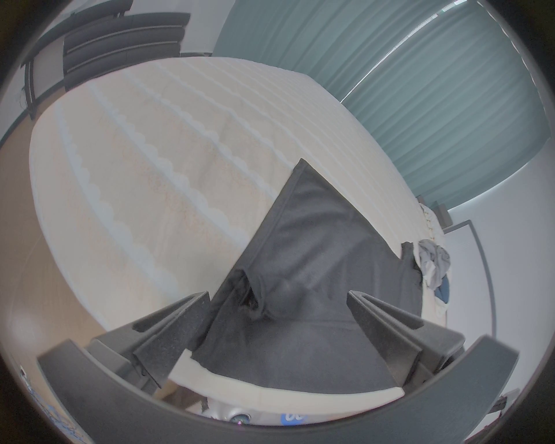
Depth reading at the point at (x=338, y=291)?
18.7 cm
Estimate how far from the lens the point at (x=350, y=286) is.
20.3 cm
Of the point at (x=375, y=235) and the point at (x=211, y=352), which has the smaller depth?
the point at (x=211, y=352)
